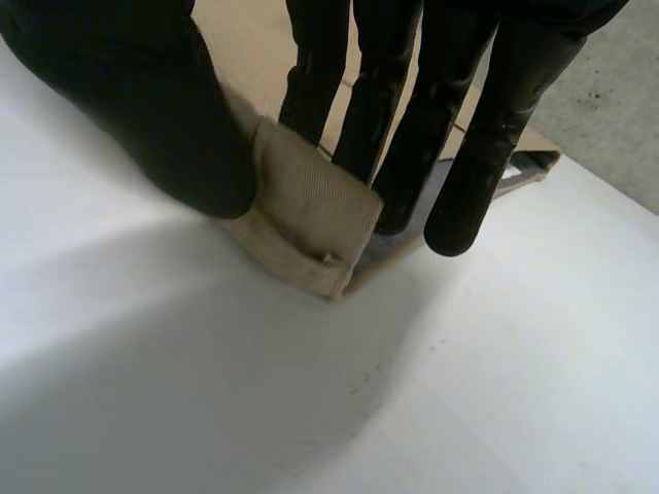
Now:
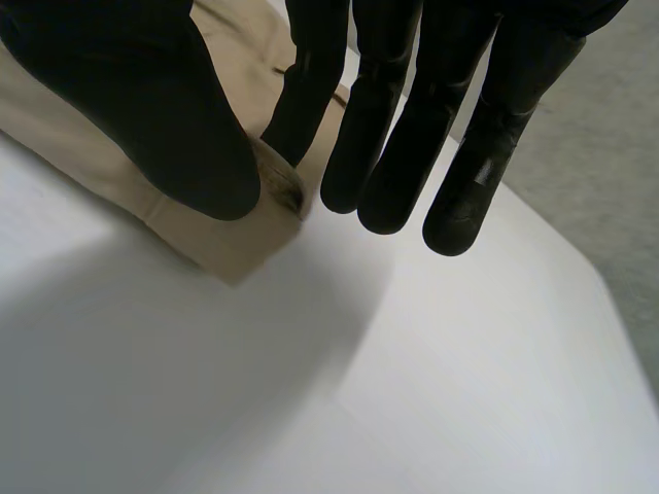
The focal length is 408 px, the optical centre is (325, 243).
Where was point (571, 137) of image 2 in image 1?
out of view
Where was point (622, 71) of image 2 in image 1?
out of view
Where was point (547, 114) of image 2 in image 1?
out of view
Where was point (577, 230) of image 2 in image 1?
out of view
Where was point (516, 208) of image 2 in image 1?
out of view
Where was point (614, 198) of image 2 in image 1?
out of view
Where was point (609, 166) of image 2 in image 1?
out of view
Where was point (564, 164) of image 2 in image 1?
out of view
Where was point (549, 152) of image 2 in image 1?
out of view
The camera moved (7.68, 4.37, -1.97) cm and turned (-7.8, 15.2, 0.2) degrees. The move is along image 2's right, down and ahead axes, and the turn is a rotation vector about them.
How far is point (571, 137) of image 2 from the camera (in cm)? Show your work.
Same point in image 1: out of view, so can't triangulate
Estimated depth ≈ 55.7 cm
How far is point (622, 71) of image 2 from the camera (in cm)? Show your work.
Same point in image 1: out of view, so can't triangulate
Estimated depth ≈ 50.8 cm
